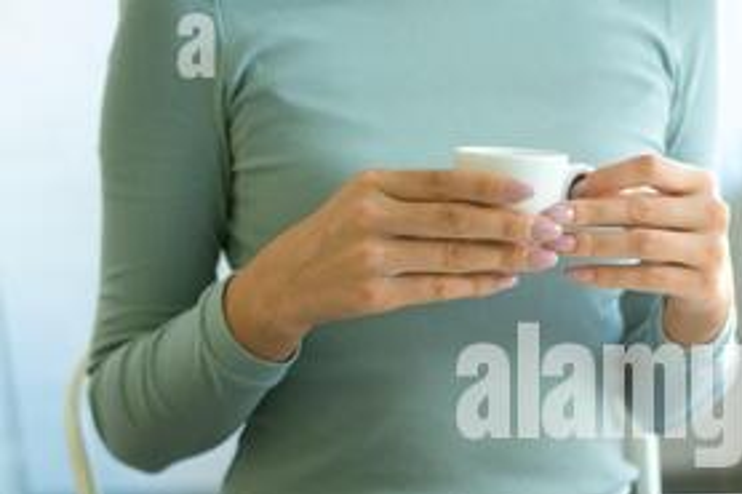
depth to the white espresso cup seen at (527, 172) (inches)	57.9
